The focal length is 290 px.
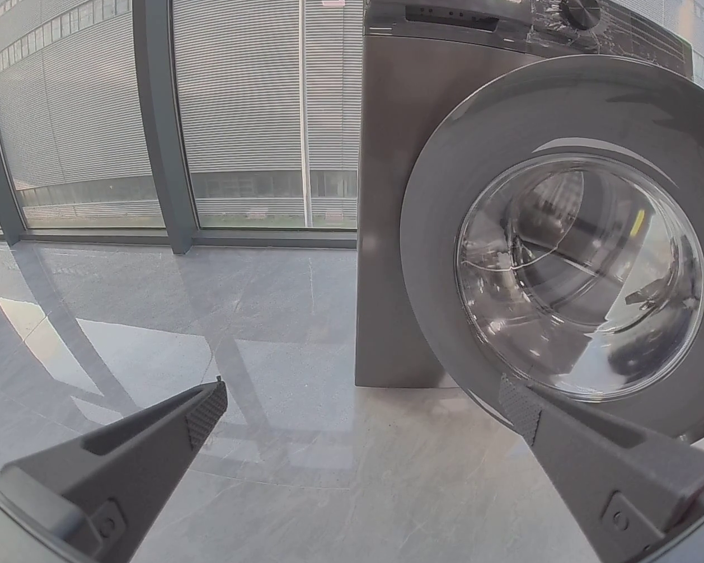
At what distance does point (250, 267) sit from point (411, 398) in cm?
77.8

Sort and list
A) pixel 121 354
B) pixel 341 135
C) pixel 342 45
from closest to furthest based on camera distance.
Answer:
pixel 121 354 < pixel 342 45 < pixel 341 135

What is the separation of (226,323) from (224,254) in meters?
0.445

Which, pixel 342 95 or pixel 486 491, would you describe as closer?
pixel 486 491

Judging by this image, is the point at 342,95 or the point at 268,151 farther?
the point at 268,151

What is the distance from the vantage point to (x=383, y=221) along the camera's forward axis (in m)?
0.431

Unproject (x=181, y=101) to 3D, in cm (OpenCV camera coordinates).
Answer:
(-70.1, -70.3, 93.1)

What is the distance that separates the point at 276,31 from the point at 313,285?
37.00 inches

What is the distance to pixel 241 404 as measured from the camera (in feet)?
2.173

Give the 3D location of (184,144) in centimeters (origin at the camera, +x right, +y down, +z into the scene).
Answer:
(-71.6, -55.7, 103.9)

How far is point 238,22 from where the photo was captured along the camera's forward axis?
757 mm

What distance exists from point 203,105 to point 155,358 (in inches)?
36.93

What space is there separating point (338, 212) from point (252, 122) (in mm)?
515

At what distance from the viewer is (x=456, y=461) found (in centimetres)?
55.5

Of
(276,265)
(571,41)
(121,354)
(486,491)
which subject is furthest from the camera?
(276,265)

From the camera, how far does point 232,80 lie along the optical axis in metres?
0.892

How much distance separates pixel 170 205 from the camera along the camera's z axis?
41.79 inches

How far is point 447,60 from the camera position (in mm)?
287

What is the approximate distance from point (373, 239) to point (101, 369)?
2.832 ft

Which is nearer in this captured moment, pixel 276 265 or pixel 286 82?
pixel 286 82

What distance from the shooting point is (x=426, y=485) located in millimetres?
519

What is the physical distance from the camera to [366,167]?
383 mm

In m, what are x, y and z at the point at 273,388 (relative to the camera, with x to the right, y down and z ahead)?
(-0.193, 0.269, 0.705)
